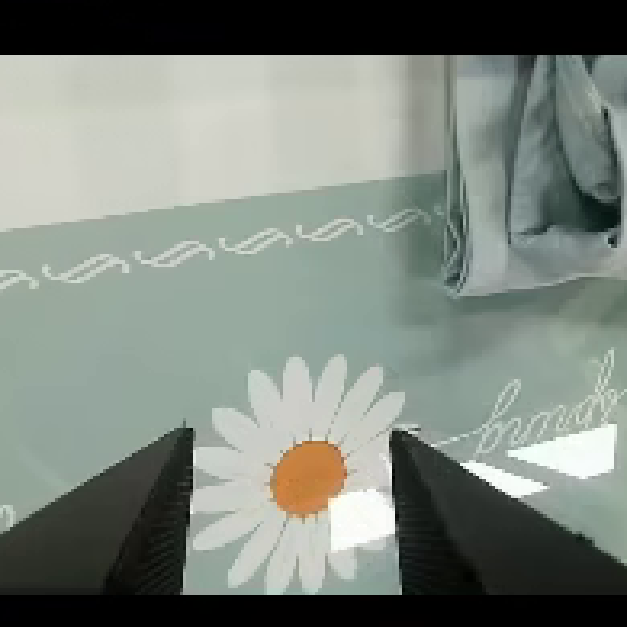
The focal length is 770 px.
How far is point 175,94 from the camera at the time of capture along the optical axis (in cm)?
29.5

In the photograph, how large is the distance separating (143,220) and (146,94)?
0.153 feet

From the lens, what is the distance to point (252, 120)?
310mm

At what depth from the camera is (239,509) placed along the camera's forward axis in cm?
34.1

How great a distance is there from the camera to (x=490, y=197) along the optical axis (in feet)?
1.205

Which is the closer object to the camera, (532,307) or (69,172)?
(69,172)

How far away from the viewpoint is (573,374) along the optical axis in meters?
0.412

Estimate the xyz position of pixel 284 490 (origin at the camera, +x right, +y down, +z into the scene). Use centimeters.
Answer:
(-1.3, 8.0, 34.9)

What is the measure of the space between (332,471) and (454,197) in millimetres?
139

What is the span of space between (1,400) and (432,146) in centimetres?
21.0

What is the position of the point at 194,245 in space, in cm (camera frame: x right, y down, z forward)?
(-4.8, -2.7, 31.0)

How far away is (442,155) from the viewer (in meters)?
0.352

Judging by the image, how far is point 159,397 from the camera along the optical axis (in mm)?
315

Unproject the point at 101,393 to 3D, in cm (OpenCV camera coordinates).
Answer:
(-8.4, 3.2, 30.5)

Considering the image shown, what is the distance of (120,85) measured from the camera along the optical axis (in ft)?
0.939

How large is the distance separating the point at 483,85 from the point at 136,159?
0.532ft

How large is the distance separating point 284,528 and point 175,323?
0.368 ft

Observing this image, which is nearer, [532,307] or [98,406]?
[98,406]

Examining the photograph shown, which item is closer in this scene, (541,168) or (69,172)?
(69,172)

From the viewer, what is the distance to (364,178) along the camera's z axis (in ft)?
1.105
